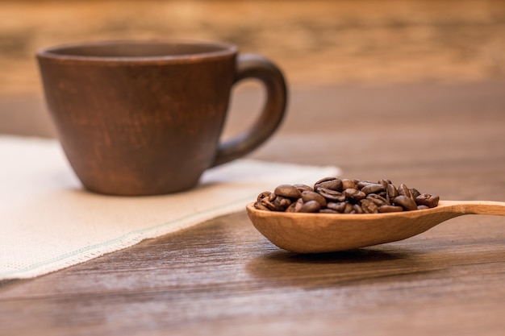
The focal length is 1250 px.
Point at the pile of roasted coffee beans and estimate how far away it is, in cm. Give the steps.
Position in the image: (344, 198)
Opposite edges: (257, 198), (438, 197)
Size in pixels = √((438 - 257)² + (198 - 197)²) = 181 px
Physical size ≈ 6.6 cm
Distance = focal length × physical size / size in pixels = 1250 × 6.6 / 181 = 45.6 cm
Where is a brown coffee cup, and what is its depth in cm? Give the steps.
Position in the image: (153, 110)
Opposite edges: (52, 115), (284, 105)
Size in pixels = √((284 - 52)² + (115 - 105)²) = 232 px
Physical size ≈ 10.3 cm
Distance = focal length × physical size / size in pixels = 1250 × 10.3 / 232 = 55.5 cm
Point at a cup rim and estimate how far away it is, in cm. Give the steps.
Position in the image: (138, 60)
Opposite edges: (36, 53), (236, 50)
Size in pixels = √((236 - 36)² + (53 - 50)²) = 200 px
Physical size ≈ 8.9 cm
Distance = focal length × physical size / size in pixels = 1250 × 8.9 / 200 = 55.6 cm
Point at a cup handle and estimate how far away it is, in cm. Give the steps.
Position in the image: (267, 113)
Opposite edges: (242, 155), (270, 61)
Size in pixels = √((270 - 242)² + (155 - 61)²) = 98 px
Physical size ≈ 4.7 cm
Distance = focal length × physical size / size in pixels = 1250 × 4.7 / 98 = 59.9 cm
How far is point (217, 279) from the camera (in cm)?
44.1
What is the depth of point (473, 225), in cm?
50.2
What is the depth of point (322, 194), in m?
0.457
